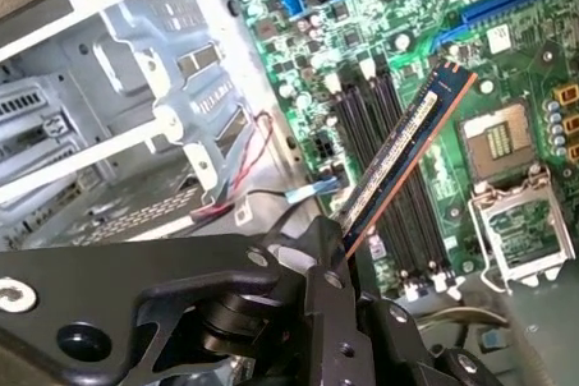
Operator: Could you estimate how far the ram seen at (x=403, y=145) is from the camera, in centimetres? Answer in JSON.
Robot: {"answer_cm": 13.7}
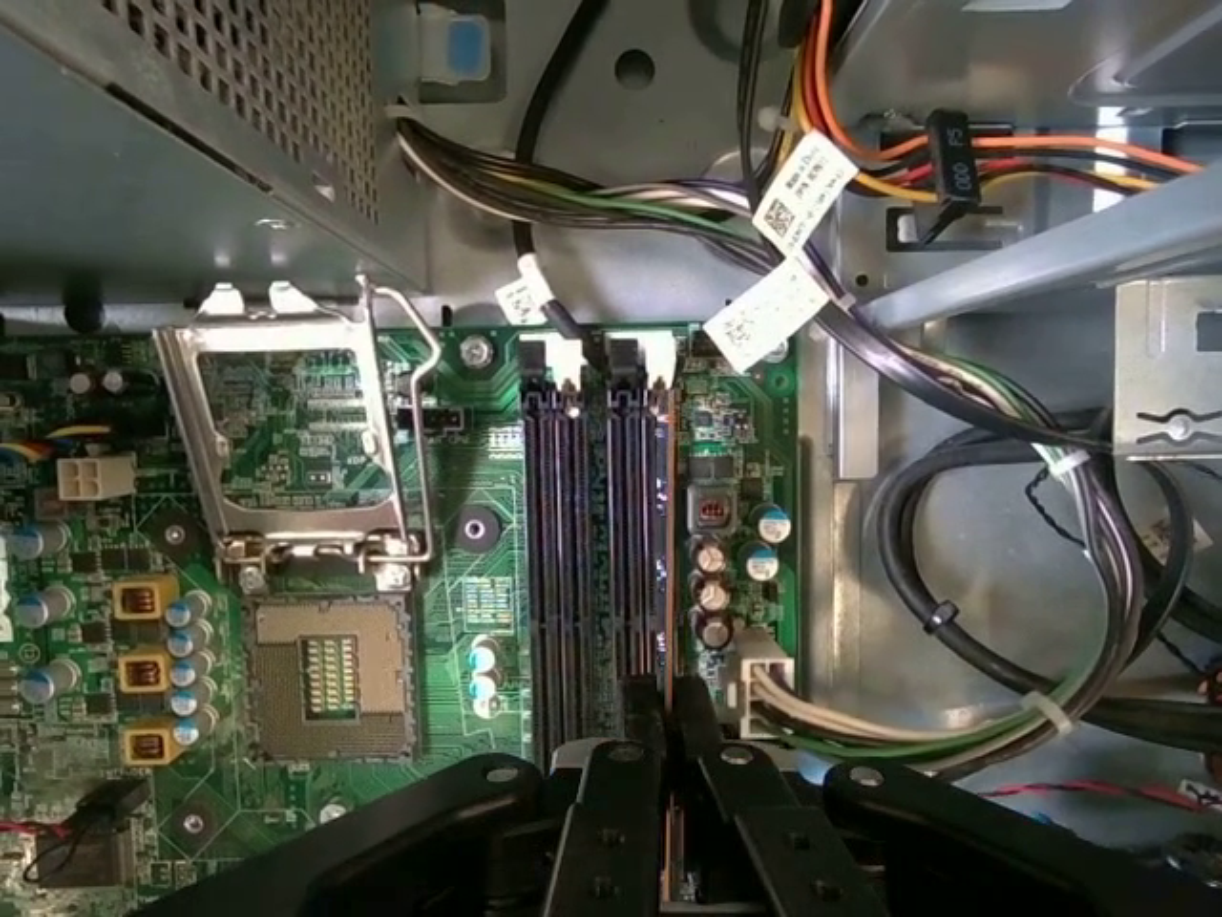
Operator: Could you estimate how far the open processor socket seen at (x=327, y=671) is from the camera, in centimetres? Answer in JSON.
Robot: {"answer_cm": 19.0}
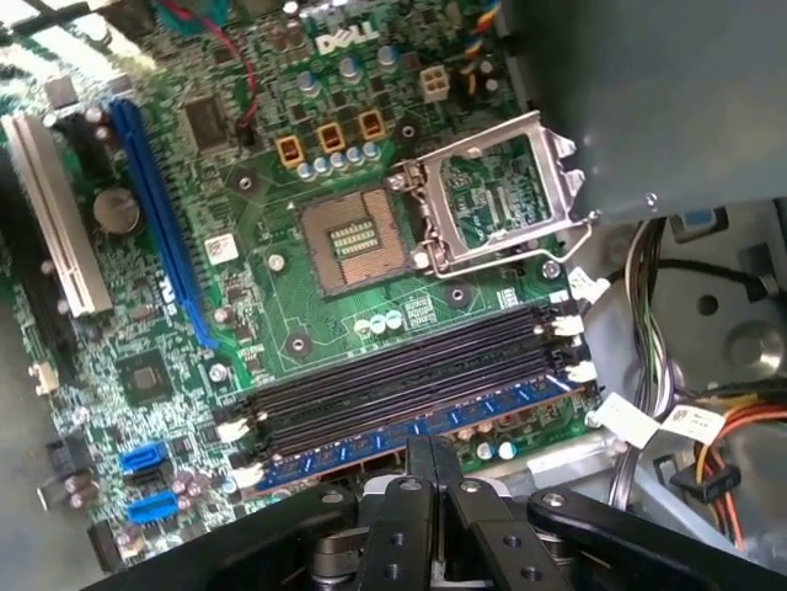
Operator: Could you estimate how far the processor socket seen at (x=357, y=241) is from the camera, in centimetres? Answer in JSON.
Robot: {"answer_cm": 21.7}
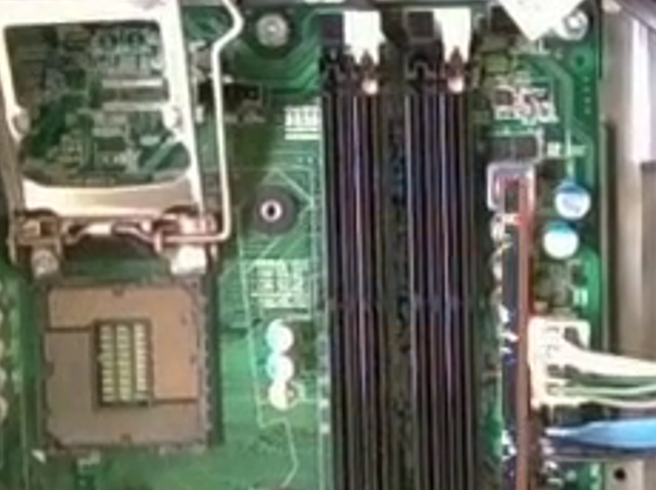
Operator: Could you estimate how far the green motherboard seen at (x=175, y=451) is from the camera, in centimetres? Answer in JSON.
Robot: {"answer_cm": 28.1}
